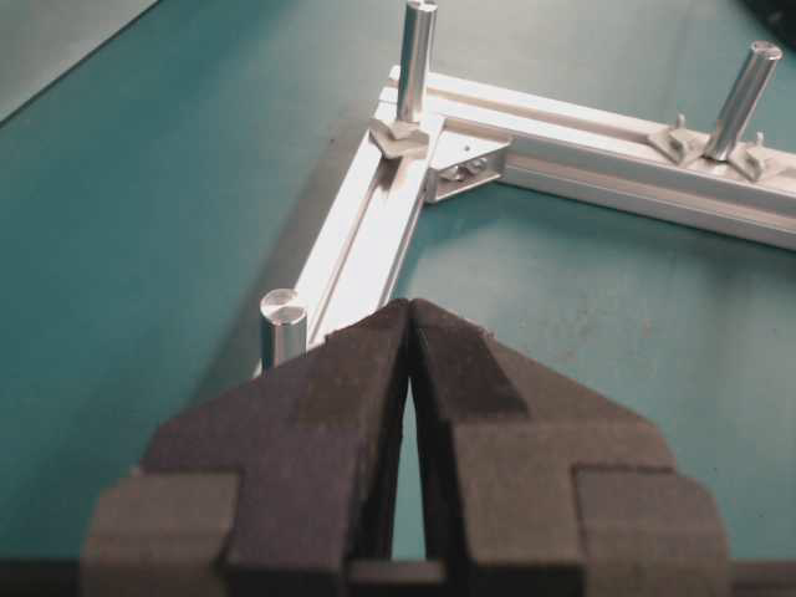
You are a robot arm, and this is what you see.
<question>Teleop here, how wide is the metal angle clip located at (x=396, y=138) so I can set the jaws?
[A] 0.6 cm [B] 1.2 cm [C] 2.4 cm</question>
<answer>[C] 2.4 cm</answer>
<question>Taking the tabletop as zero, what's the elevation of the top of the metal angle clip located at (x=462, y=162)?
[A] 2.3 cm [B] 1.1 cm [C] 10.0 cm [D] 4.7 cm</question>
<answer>[A] 2.3 cm</answer>
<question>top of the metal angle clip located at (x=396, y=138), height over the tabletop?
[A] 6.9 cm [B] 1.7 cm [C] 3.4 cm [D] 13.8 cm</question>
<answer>[C] 3.4 cm</answer>
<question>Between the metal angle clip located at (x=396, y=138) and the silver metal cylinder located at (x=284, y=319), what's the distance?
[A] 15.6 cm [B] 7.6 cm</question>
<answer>[A] 15.6 cm</answer>
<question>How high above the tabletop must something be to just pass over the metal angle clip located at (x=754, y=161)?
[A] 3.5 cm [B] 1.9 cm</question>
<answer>[A] 3.5 cm</answer>
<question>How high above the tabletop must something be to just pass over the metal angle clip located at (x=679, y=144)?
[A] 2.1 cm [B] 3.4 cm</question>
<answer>[B] 3.4 cm</answer>
